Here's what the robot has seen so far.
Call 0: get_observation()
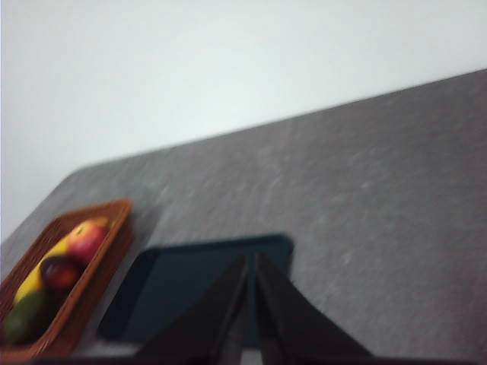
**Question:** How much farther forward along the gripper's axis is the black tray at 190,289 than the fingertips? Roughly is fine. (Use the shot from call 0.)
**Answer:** Around 28 cm.

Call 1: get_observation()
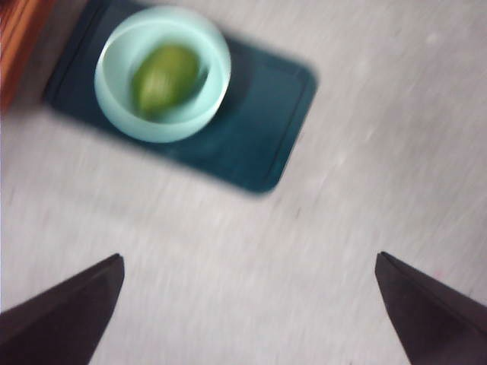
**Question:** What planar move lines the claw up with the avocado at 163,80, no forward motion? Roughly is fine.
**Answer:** 8 cm to the left, then 4 cm up.

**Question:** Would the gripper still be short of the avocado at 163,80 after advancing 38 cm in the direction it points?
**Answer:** No.

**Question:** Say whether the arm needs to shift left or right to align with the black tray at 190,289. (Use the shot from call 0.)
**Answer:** Left.

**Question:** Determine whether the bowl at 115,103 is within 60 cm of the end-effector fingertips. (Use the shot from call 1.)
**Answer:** Yes.

